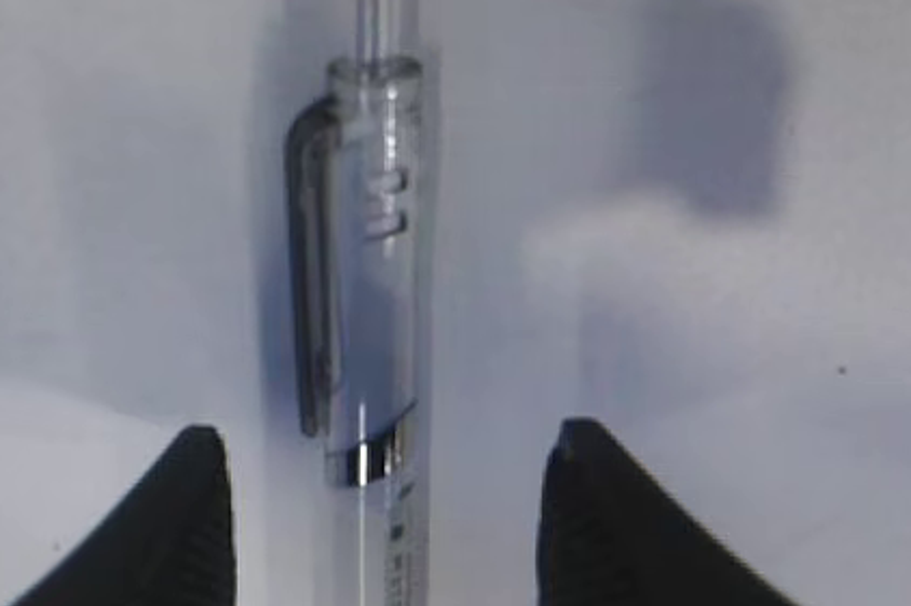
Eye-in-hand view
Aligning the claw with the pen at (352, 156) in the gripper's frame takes 0.1 inches to the left and 1.3 inches up.
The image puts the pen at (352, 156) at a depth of 4.7 inches.
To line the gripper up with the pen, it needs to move 0.1 inches to the left.
